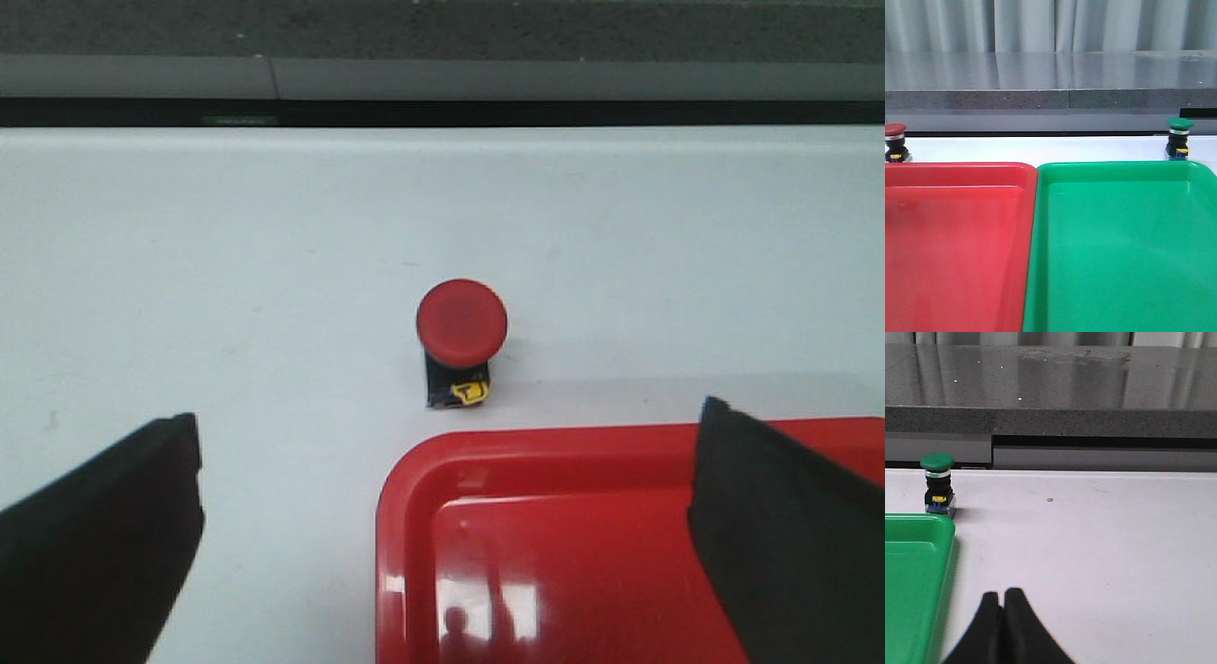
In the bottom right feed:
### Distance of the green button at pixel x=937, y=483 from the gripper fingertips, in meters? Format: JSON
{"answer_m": 0.343}

